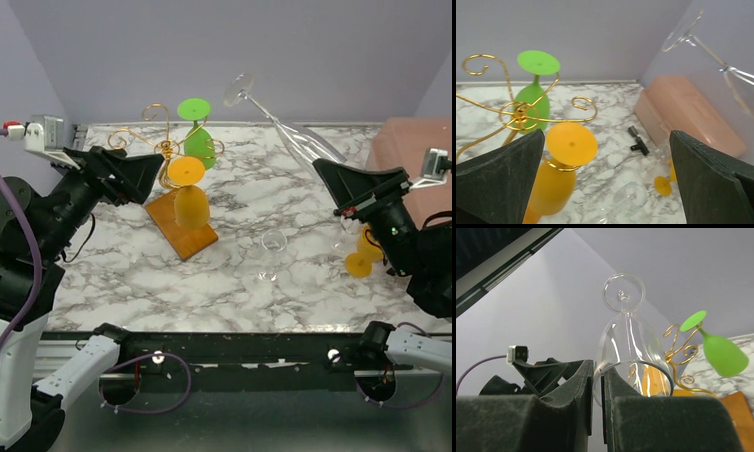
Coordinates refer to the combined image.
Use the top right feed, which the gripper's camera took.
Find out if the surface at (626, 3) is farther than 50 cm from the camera yes
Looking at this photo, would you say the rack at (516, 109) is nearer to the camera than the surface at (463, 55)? yes
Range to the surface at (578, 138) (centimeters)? about 32.4 cm
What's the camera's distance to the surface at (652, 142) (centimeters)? about 89.6 cm
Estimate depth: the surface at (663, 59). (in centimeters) about 106.2 cm
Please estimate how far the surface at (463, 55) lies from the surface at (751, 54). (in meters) about 0.952 m
